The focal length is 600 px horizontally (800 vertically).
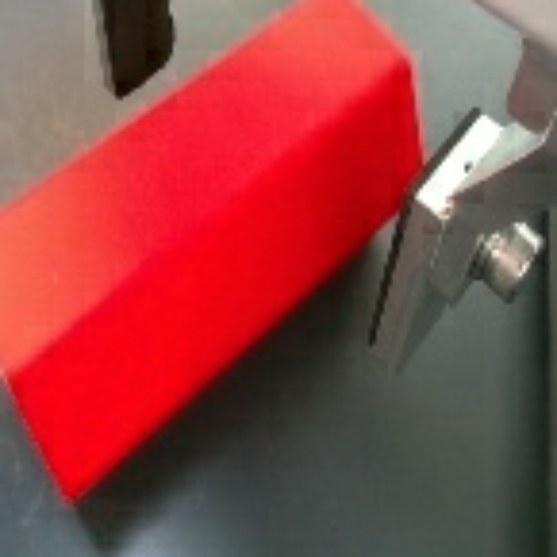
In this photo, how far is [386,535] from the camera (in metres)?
0.138

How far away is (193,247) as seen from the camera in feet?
0.380

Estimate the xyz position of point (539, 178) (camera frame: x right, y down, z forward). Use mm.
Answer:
(41, -12, 99)

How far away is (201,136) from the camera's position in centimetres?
12.5

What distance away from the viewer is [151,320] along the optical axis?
11.4 cm

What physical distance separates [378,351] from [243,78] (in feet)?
0.184

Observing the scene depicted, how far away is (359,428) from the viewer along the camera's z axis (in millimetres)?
149

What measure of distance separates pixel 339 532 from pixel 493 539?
3.5 cm

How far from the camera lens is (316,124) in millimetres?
128

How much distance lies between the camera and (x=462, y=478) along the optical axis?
5.72 inches

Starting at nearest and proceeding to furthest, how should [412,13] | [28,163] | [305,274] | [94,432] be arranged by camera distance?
[94,432] < [305,274] < [28,163] < [412,13]

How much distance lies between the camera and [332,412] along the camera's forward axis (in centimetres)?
15.0

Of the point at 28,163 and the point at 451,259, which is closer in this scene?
the point at 451,259

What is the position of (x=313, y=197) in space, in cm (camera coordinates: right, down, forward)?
(0.7, -1.3, 13.0)

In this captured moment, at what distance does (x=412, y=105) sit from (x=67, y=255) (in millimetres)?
81

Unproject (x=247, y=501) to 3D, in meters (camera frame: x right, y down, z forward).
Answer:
(-0.007, 0.039, 0.140)

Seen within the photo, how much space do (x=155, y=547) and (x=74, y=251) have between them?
56 mm

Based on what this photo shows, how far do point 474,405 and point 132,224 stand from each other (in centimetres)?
9.2

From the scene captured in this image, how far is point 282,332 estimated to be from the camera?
15.9 centimetres

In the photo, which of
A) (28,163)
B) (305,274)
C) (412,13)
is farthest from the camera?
(412,13)

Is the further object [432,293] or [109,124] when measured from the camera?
[109,124]

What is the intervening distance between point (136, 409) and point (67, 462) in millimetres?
15

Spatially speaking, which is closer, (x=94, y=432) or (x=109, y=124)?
(x=94, y=432)
